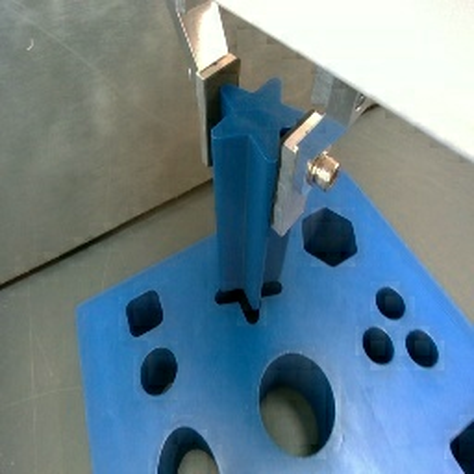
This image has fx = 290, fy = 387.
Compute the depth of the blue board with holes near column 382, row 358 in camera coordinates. roughly 18.7 cm
